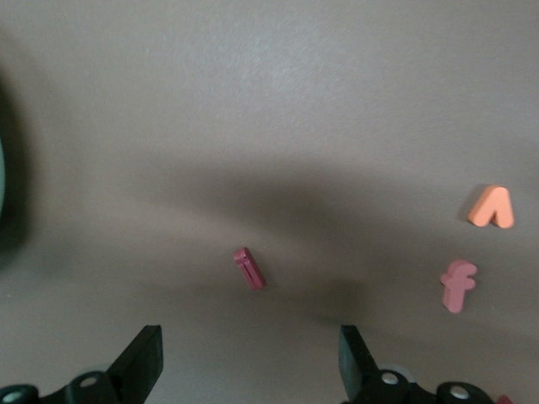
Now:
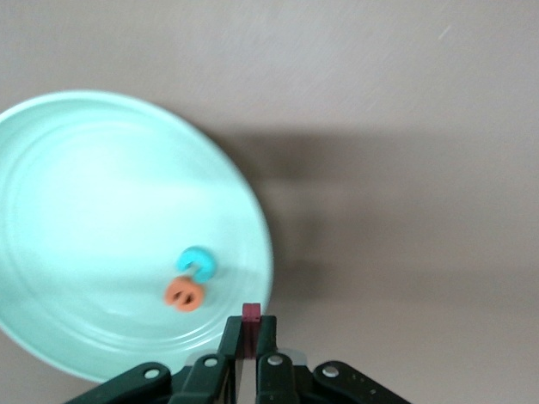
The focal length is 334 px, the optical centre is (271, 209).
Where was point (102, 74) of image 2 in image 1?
out of view
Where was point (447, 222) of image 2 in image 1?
[214, 199]
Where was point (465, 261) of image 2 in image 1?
[231, 247]
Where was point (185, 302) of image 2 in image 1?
out of view
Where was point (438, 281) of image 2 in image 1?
[203, 263]
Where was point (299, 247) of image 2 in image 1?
[61, 191]
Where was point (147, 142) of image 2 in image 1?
out of view
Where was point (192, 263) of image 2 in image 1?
out of view
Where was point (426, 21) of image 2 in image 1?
out of view
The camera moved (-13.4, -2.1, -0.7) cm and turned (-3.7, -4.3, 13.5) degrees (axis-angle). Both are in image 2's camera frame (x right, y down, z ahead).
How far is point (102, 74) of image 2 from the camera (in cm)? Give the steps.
Same point in image 1: out of view, so can't triangulate
Depth by eye: about 19.3 cm
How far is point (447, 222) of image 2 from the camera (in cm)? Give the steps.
Same point in image 1: (214, 199)
Lens distortion: small
Corrected for the turn = (214, 199) rotated by (3.7, 4.3, -13.5) degrees = (236, 188)
Parallax in x = 236 - 447 = -211 px
Pixels from centre = 236 - 271 = -35 px
Depth = (focal length * move right - pixels from centre * move ahead) / parallax = (334 * (-13.4) - (-35) * (-0.7)) / (-211) = (-4475.6 - 24.5) / (-211) = -4500.1 / (-211) = 21.3 cm
